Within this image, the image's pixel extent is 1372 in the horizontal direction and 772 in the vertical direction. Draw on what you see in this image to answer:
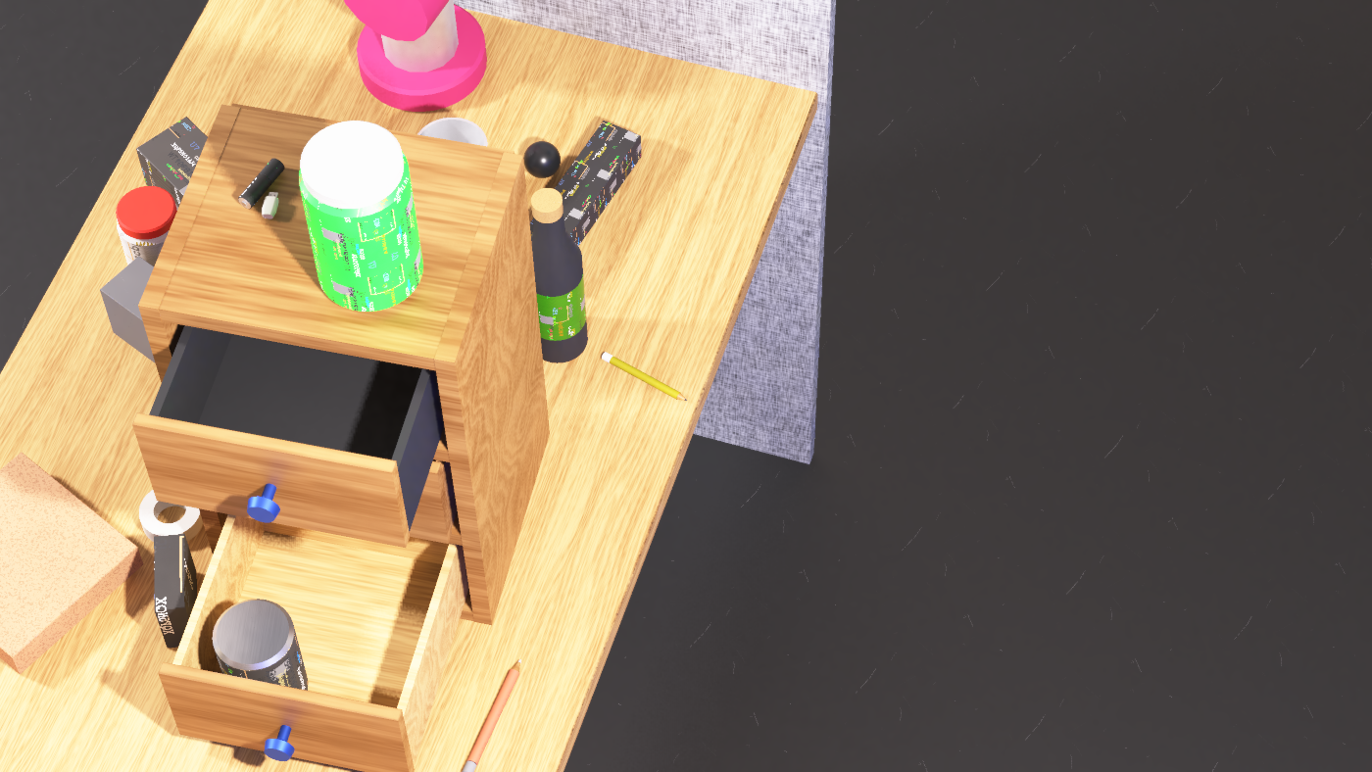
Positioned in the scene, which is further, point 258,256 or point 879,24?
point 879,24

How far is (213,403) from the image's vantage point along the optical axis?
7.991 ft

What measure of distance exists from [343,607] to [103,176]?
1.469 metres

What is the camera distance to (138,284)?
279.2cm

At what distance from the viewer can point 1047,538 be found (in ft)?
11.719

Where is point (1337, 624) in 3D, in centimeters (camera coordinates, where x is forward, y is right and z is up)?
(349.6, 82.2, -30.1)

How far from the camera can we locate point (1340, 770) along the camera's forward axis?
3.381 m

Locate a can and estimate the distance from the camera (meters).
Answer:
(260,644), 2.496 meters

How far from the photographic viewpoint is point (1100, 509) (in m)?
3.595

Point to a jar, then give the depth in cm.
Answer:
(361, 216), 220.6 cm

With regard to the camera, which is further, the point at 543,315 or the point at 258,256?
the point at 543,315

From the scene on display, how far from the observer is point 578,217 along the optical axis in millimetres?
2883

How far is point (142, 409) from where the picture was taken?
279.9 centimetres

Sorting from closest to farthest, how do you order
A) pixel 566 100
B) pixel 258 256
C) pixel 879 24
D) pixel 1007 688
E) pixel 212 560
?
pixel 258 256
pixel 212 560
pixel 566 100
pixel 1007 688
pixel 879 24

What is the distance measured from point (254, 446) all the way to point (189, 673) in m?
0.303

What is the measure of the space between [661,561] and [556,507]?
33.24 inches

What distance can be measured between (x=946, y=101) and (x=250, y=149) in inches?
68.97

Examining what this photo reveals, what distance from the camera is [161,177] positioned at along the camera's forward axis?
2.887 meters

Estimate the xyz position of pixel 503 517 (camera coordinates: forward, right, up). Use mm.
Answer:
(2613, -173, -124)
